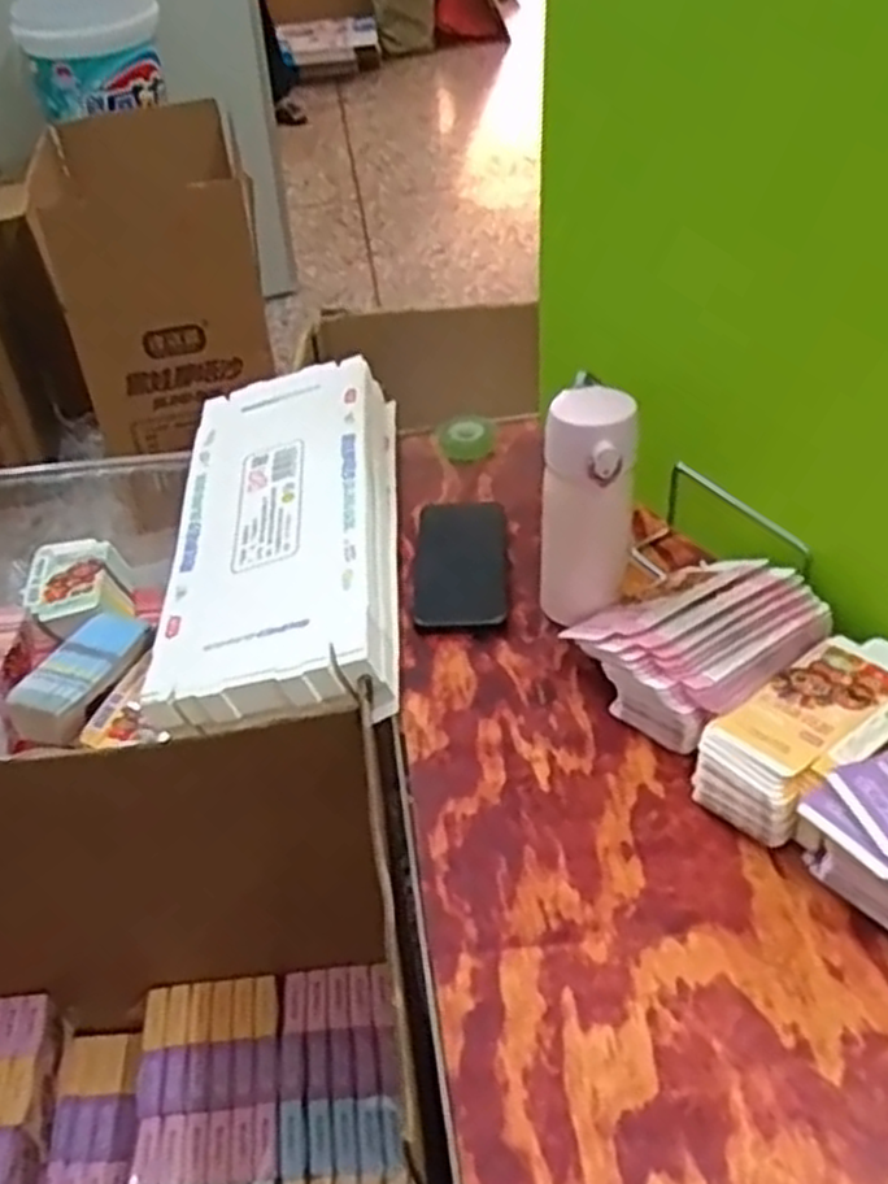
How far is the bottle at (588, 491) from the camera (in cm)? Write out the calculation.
Endpoints: (591, 385), (582, 620)
True size ≈ 18.1 cm
Apparent size = √((591 - 582)² + (620 - 385)²) = 235 px
Focal length ≈ 1000 px
Distance from the camera = focal length × true size / apparent size = 1000 × 18.1 / 235 = 77.0 cm
